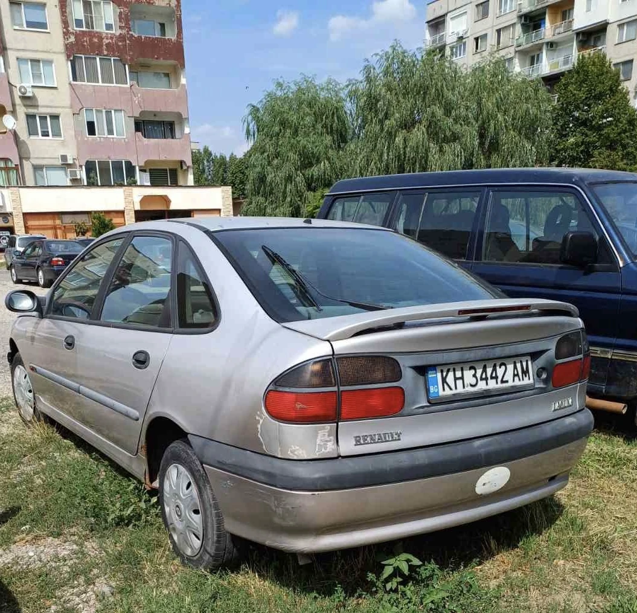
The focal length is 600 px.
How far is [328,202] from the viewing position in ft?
23.0

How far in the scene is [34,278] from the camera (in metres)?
18.9

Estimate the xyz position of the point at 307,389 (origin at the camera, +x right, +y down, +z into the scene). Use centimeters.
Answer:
(-4, 30, 213)

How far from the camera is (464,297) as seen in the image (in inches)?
115

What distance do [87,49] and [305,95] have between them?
729 inches

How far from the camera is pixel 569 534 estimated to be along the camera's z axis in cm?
300

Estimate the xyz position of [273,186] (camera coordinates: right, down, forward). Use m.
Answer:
(-2.23, -5.89, 29.42)

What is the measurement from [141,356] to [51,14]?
43.9m

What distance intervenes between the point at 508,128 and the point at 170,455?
22659 millimetres

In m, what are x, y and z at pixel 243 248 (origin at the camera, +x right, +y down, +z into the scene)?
(-0.36, -0.28, 2.84)

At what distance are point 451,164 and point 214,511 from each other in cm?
2130

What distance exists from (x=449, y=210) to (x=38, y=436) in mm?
3955

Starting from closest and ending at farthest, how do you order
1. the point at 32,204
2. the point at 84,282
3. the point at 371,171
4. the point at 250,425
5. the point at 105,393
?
1. the point at 250,425
2. the point at 105,393
3. the point at 84,282
4. the point at 371,171
5. the point at 32,204

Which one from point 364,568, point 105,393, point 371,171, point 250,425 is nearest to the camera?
point 250,425

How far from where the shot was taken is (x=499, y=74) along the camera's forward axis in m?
23.8

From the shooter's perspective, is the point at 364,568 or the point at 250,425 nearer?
the point at 250,425

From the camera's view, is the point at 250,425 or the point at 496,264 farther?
the point at 496,264

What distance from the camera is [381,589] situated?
99.1 inches

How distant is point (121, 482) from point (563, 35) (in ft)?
183

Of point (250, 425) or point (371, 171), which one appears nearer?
point (250, 425)

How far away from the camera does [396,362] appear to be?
2.21 meters

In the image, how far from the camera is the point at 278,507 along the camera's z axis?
2189 millimetres

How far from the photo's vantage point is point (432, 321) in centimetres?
233
